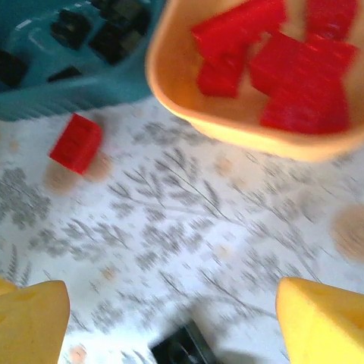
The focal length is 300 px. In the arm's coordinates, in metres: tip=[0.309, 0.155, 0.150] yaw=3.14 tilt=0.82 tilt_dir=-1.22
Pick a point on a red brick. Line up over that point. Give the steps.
Red brick: at (76, 143)
Going straight down, the gripper lands at: (237, 285)
Error right in the image: about -0.128 m
Error up in the image: about 0.123 m
Image right, in the arm's axes = (cos(yaw), sin(yaw)) = (cos(3.14), sin(3.14)) = (-1.000, 0.002)
Image up, in the arm's axes = (-sin(yaw), cos(yaw)) = (-0.002, -1.000)
Move = error right * image right + error up * image up = -0.128 * (-1.000, 0.002) + 0.123 * (-0.002, -1.000) = (0.128, -0.123) m
Target = tip + move = (0.309, 0.155) + (0.128, -0.123) = (0.437, 0.032) m
Distance to move = sqrt(0.128^2 + (-0.123)^2) = 0.178 m
Lined up before moving (within 0.02 m)? 0.178 >= 0.02, so no
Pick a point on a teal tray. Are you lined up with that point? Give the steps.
Teal tray: at (39, 99)
Going straight down, the gripper lands at: (237, 285)
Error right in the image: about -0.147 m
Error up in the image: about 0.155 m
Image right, in the arm's axes = (cos(yaw), sin(yaw)) = (cos(3.14), sin(3.14)) = (-1.000, 0.002)
Image up, in the arm's axes = (-sin(yaw), cos(yaw)) = (-0.002, -1.000)
Move = error right * image right + error up * image up = -0.147 * (-1.000, 0.002) + 0.155 * (-0.002, -1.000) = (0.147, -0.155) m
Target = tip + move = (0.309, 0.155) + (0.147, -0.155) = (0.456, 0.000) m
Distance to move = sqrt(0.147^2 + (-0.155)^2) = 0.214 m
Lined up (within 0.02 m)? 0.214 >= 0.02, so no
